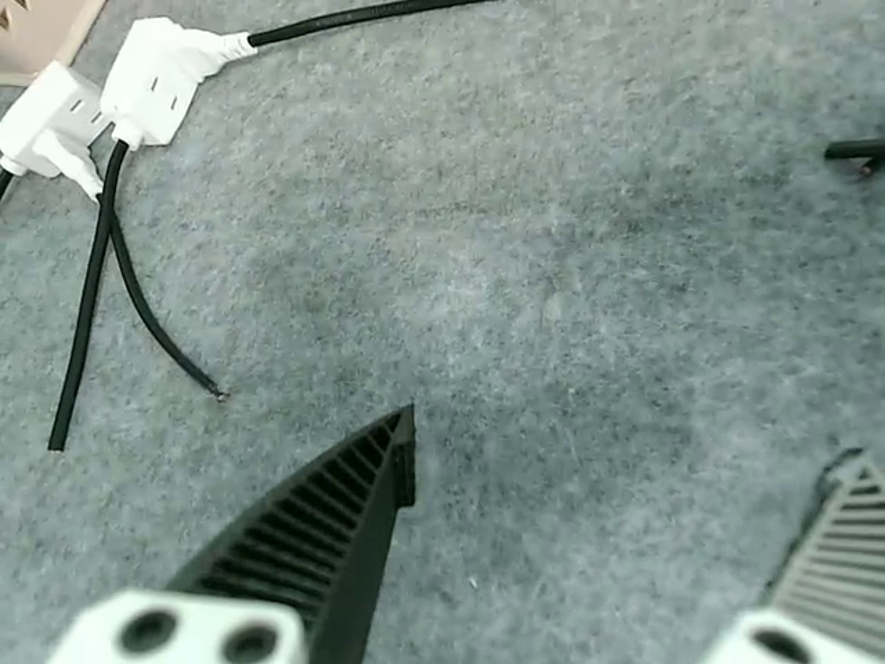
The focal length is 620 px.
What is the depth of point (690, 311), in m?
0.17
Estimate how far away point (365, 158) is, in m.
0.23
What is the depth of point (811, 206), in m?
0.17
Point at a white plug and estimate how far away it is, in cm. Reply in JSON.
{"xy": [50, 127], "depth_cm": 27.3}
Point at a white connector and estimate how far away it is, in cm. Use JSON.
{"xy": [163, 58], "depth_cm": 26.3}
